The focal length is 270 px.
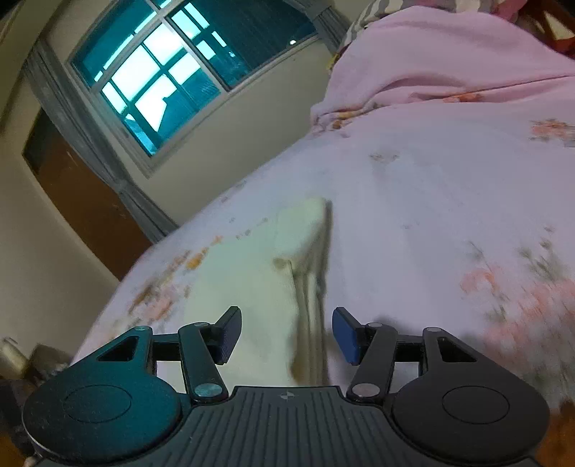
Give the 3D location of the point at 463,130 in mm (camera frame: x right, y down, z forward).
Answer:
(233, -154, 276)

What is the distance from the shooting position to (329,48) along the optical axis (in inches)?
50.54

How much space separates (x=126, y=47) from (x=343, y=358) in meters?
2.345

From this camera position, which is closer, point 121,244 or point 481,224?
point 481,224

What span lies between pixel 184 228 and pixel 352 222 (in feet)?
3.166

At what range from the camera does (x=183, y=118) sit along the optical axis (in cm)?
167.5

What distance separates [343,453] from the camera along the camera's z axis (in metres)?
0.037

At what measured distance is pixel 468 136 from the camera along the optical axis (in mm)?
263

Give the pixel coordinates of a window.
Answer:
(173, 72)

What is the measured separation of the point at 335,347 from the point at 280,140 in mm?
1663

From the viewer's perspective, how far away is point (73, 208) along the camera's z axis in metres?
1.976

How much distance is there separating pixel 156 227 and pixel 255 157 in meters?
0.924

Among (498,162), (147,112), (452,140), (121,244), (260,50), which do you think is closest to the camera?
(498,162)

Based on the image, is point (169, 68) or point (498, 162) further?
point (169, 68)

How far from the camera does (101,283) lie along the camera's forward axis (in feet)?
7.448

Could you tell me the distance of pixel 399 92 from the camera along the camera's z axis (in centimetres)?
40.1

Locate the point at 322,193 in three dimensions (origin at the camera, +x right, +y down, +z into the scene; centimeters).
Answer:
(5.2, -8.2, 40.3)

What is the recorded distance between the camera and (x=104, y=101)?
153.4cm
